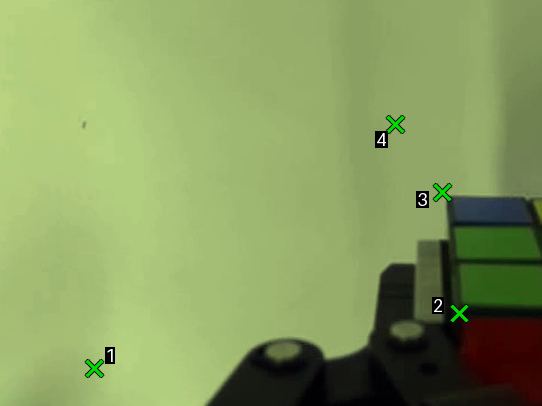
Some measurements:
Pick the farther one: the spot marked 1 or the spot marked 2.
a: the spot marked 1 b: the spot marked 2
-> a
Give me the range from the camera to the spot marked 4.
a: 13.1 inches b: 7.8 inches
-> b
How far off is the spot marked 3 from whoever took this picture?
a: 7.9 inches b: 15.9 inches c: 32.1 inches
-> a
